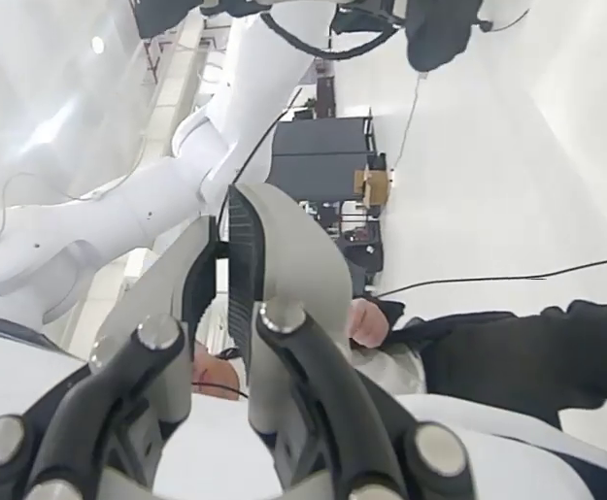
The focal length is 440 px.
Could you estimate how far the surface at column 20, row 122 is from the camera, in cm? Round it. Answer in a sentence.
The distance between the lens and the surface at column 20, row 122 is 422 cm.

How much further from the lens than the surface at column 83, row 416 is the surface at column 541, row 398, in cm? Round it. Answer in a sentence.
From the camera, the surface at column 541, row 398 is more distant than the surface at column 83, row 416 by 77 cm.

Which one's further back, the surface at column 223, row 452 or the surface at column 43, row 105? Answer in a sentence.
Between the surface at column 223, row 452 and the surface at column 43, row 105, the more distant from the lens is the surface at column 43, row 105.

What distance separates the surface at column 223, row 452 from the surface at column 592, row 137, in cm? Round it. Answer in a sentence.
A string stretched from the surface at column 223, row 452 to the surface at column 592, row 137 would measure 37 cm.

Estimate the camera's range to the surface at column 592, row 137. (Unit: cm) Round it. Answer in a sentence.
The surface at column 592, row 137 is at a depth of 37 cm.

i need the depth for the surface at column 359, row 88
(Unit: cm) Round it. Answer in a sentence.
The camera is separated from the surface at column 359, row 88 by 539 cm.

